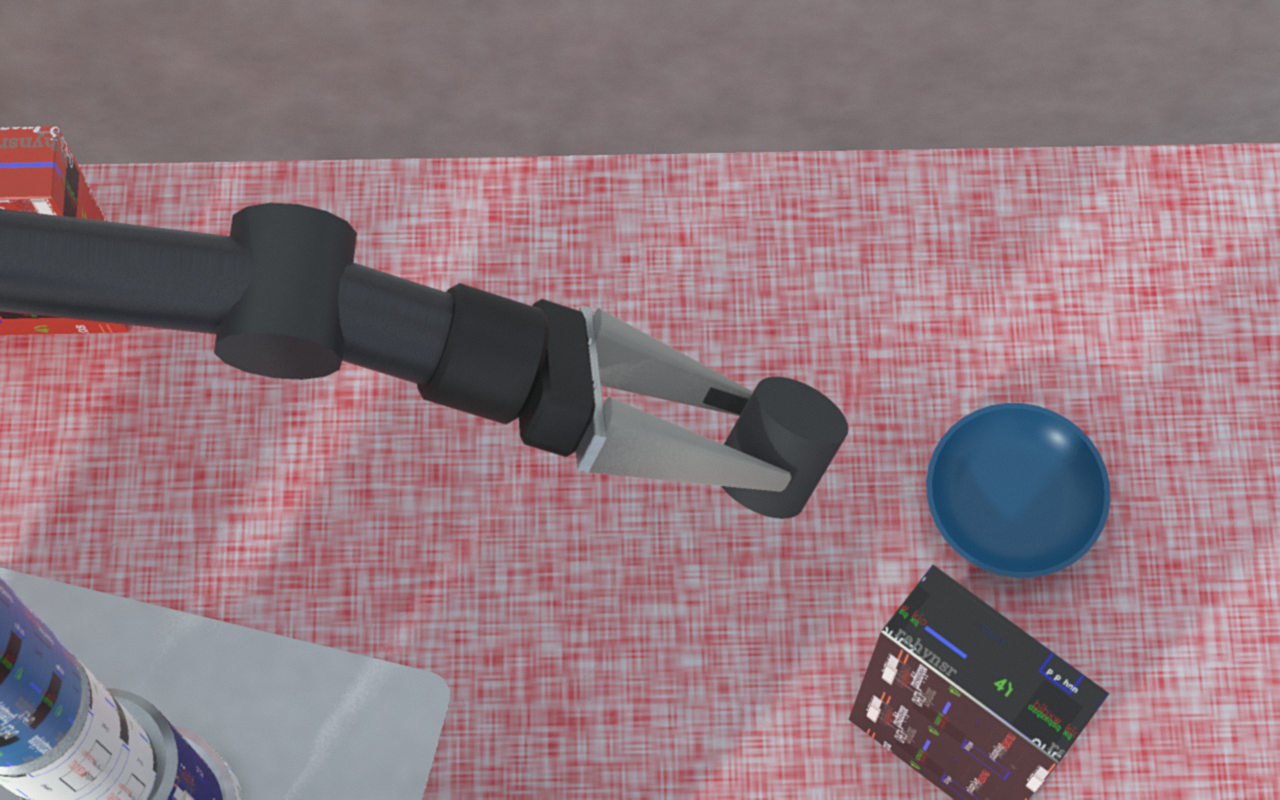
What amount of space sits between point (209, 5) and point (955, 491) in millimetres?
578

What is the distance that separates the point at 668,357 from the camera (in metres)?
1.09

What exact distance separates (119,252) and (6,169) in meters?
0.12

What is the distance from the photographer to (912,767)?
1139 mm

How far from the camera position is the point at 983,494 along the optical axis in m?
1.19

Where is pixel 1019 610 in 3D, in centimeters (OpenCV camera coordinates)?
(19.0, 10.5, 116.9)

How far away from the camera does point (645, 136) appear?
5.328ft

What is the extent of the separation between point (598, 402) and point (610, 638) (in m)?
0.17

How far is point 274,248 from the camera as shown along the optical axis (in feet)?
3.28

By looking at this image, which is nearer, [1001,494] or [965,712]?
[965,712]

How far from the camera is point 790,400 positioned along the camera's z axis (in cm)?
108.3

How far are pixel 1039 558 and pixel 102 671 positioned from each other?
1.543 feet

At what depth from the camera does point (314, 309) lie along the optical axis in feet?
3.26

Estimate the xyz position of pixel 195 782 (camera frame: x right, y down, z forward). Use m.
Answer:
(-0.196, 0.168, 1.027)

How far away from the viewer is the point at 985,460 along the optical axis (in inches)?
46.93

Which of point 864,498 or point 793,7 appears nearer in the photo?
point 864,498

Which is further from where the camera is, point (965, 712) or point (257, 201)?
point (257, 201)
